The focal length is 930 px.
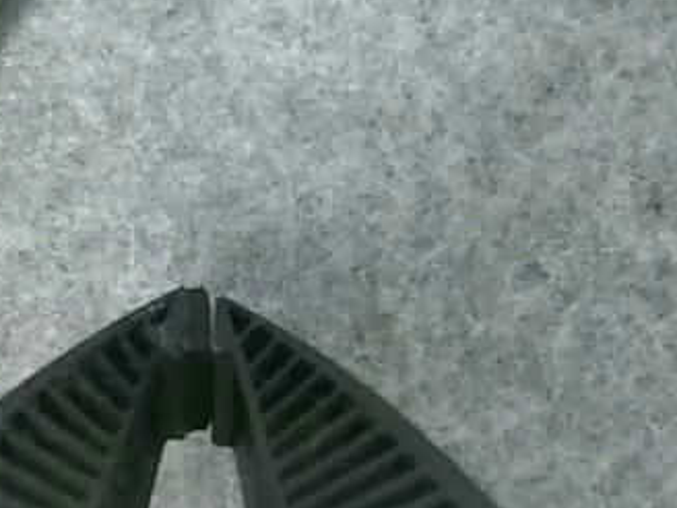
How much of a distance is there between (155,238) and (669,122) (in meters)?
0.076

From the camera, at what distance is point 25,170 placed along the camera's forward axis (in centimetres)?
13.5

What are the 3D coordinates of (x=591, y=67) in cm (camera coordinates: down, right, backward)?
(-2.7, 3.7, -13.7)

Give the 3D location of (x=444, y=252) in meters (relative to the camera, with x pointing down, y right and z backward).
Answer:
(0.000, 0.015, -0.137)

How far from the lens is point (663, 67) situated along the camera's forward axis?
0.450 ft

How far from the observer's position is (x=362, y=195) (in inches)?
5.37

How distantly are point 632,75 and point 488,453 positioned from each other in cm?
5.8

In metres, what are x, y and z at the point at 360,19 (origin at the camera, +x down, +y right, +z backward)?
(-0.035, 0.003, -0.136)

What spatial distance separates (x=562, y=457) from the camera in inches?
5.40

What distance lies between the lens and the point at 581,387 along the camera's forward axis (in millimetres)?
137

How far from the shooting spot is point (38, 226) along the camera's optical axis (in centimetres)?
13.6

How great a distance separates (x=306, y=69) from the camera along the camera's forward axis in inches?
5.36

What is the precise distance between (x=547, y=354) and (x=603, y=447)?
0.048 feet

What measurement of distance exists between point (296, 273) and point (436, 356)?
0.076 ft

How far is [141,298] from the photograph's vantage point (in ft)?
0.446

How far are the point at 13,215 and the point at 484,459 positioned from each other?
0.252ft

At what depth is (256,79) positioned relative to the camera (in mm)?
136

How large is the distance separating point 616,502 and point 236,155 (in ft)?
0.237
